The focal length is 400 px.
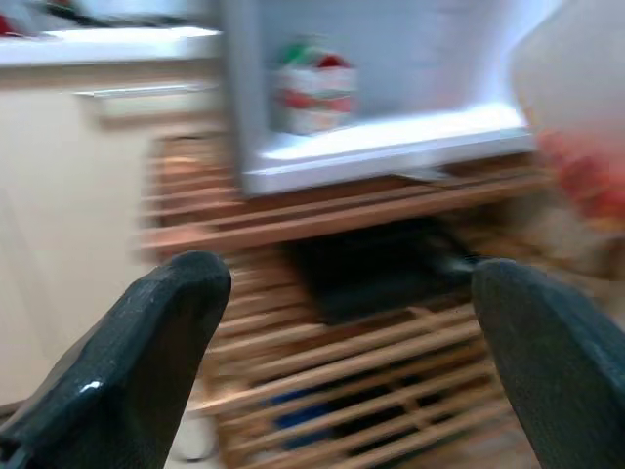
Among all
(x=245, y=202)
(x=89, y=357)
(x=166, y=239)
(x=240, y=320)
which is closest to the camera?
(x=89, y=357)

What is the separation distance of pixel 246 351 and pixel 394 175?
0.893ft

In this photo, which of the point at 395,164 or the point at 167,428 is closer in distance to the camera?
the point at 167,428

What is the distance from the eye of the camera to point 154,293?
7.1 centimetres

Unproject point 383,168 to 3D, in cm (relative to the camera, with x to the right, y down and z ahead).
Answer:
(7.4, -7.2, 43.6)

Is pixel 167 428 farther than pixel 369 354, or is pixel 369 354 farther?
pixel 369 354

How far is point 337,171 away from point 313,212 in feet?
0.20

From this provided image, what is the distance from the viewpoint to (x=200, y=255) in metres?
0.09

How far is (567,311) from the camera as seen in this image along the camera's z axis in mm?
69

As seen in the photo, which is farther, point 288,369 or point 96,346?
point 288,369

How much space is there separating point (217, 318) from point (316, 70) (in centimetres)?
40.4

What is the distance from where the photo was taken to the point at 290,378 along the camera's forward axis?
429 millimetres

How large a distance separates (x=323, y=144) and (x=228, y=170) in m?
0.11

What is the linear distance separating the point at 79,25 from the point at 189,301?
1.18 metres

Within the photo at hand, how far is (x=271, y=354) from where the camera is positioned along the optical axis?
0.48 metres

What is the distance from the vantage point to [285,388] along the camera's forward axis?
423mm

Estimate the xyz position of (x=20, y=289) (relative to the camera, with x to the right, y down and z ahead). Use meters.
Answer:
(-0.580, 0.109, 0.770)

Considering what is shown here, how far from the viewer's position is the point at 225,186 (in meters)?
0.47

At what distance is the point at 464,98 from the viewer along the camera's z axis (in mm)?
590

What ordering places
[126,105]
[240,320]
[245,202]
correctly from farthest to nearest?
[126,105]
[240,320]
[245,202]

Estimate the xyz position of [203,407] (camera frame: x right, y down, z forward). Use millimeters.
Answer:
(-115, 178, 403)

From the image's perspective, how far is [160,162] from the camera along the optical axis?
54.9cm

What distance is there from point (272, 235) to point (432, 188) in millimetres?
188
